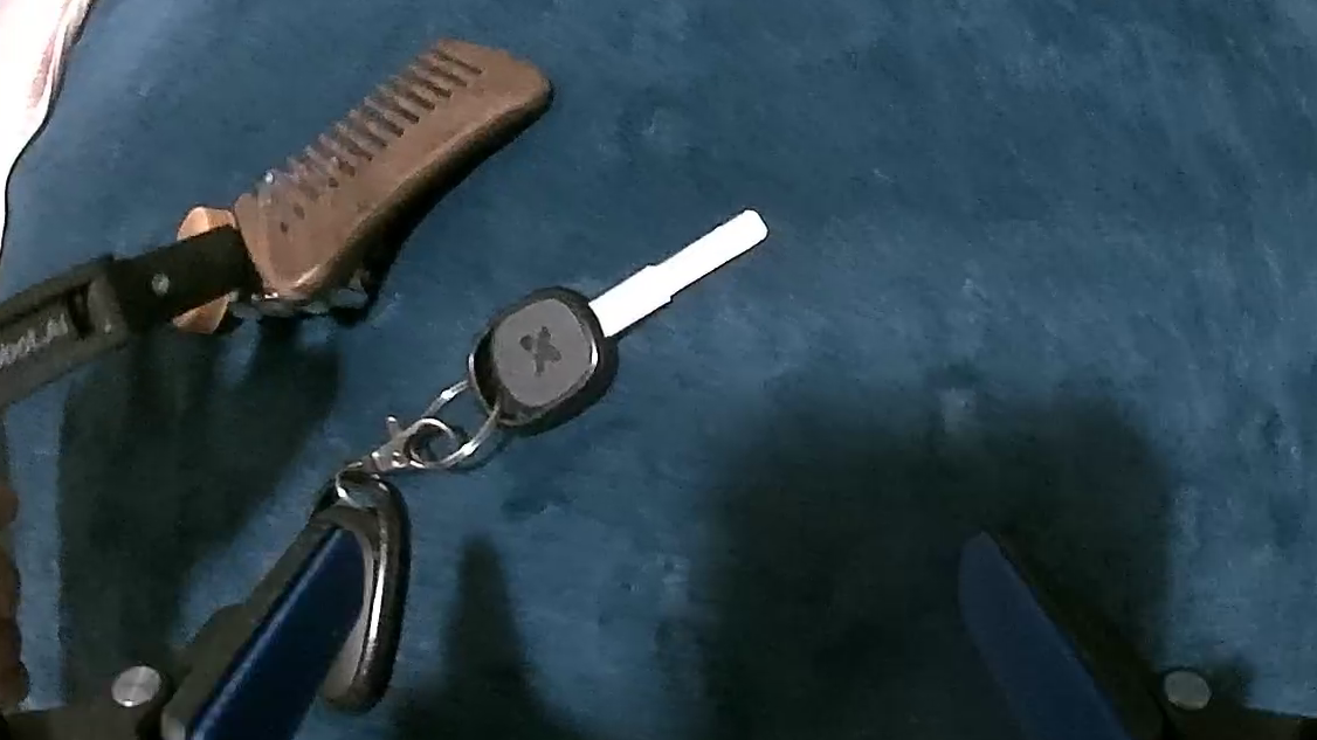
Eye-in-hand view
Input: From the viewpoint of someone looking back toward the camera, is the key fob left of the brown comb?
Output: yes
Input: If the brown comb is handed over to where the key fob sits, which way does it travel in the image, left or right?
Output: right
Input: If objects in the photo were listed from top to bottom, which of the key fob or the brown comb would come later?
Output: the key fob
